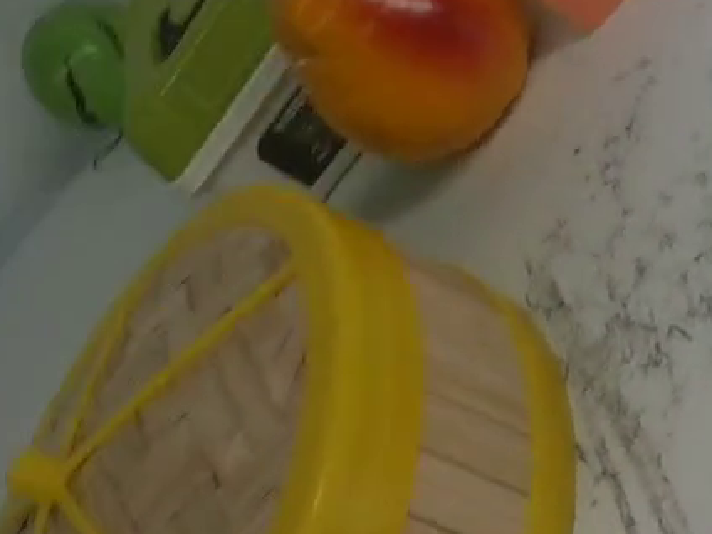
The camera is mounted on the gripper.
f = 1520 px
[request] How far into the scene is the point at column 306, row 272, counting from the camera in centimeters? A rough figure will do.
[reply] 40 cm
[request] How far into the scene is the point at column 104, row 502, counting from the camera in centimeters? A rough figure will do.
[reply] 41 cm
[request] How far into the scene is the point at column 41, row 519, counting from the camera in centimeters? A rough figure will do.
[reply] 43 cm
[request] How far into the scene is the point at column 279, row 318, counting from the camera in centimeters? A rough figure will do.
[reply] 41 cm
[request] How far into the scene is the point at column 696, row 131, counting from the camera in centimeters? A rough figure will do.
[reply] 44 cm
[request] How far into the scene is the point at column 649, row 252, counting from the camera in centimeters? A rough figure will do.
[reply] 43 cm
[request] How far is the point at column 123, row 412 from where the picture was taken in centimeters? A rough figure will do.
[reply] 42 cm
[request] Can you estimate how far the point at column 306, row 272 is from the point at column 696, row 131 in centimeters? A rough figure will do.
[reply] 12 cm
